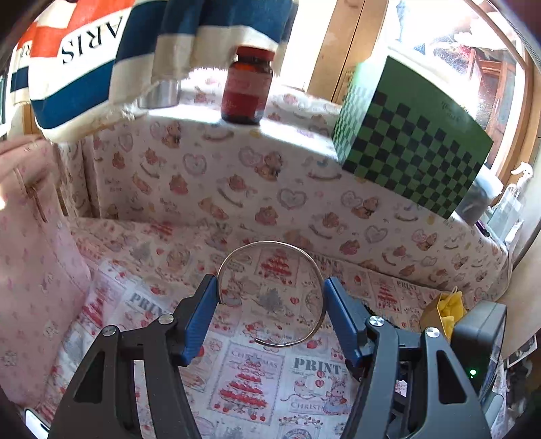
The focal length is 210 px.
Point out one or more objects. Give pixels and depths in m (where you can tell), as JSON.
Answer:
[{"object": "printed cloth", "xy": [256, 381], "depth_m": 0.142}, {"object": "silver bangle", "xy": [270, 293]}]

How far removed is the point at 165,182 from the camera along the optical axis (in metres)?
0.27

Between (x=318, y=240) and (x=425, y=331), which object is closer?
(x=425, y=331)

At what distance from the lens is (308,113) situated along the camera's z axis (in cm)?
27.8

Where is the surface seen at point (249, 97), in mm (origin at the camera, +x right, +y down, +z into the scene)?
(-23, -148, 207)

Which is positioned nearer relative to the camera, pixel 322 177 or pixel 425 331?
pixel 425 331

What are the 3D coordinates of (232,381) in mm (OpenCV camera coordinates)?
(-31, 133, 138)

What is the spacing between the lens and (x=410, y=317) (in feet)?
0.78

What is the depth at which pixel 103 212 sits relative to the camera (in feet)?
0.94

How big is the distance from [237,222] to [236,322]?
14.5 centimetres

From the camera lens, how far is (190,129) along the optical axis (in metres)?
0.22

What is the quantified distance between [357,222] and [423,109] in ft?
0.55

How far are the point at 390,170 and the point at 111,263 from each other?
329mm

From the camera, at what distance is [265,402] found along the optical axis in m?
0.13

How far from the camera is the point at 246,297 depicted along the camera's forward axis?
0.715 feet

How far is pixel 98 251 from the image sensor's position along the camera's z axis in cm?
19.8

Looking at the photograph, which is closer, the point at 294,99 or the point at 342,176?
the point at 342,176

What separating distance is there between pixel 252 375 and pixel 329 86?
411 mm
